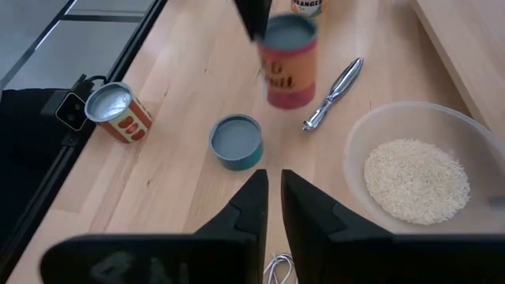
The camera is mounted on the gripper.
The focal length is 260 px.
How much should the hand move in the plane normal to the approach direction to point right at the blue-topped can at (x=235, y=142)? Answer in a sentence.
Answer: In gripper coordinates, pointing the fingers straight at the blue-topped can at (x=235, y=142) calls for a shift of 30 millimetres left and 56 millimetres down.
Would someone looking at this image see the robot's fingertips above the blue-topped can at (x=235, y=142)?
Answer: No.
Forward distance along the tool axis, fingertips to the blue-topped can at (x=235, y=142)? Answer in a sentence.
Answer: Projected onto the approach axis, the distance from the fingertips to the blue-topped can at (x=235, y=142) comes to 198 millimetres.
